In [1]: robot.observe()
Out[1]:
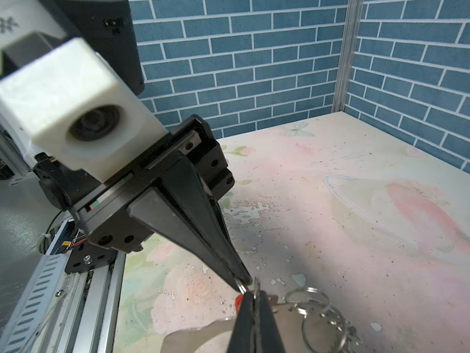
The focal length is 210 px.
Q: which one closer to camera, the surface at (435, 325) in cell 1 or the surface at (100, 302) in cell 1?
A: The surface at (435, 325) in cell 1.
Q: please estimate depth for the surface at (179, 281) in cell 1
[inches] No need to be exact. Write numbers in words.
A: Thirteen inches.
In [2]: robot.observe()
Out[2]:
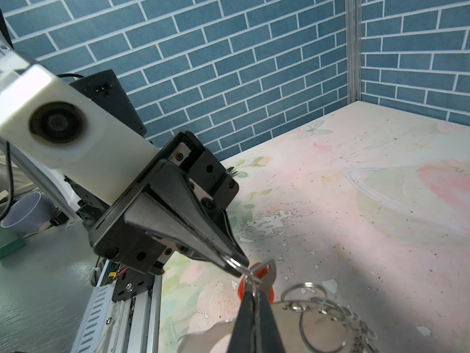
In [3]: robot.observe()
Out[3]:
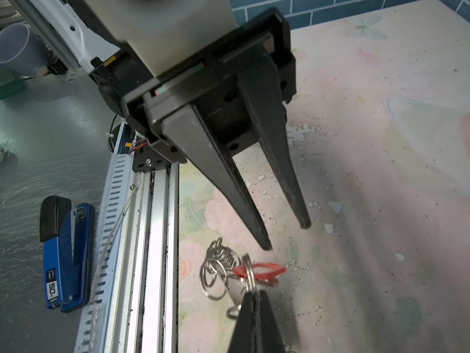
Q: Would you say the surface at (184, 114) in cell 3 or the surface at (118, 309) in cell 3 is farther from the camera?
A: The surface at (118, 309) in cell 3.
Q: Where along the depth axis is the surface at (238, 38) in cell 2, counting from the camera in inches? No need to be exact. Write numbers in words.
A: Twenty-four inches.
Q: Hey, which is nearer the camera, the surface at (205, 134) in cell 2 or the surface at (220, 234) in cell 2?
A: The surface at (220, 234) in cell 2.
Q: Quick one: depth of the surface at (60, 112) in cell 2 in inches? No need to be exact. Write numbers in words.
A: Four inches.
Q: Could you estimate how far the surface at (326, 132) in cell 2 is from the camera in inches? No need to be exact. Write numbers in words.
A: Twenty-four inches.
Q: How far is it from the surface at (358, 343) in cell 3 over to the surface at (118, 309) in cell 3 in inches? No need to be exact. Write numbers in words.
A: Twelve inches.
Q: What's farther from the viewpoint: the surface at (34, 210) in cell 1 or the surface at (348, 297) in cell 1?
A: The surface at (34, 210) in cell 1.
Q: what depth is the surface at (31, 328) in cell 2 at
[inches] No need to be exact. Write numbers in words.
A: Sixteen inches.
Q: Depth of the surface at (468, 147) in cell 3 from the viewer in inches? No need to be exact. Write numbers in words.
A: Thirteen inches.
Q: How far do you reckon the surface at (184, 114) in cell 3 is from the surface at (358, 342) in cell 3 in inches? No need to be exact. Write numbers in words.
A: Twelve inches.
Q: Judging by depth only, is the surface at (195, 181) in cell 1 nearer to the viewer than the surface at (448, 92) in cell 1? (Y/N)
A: Y.
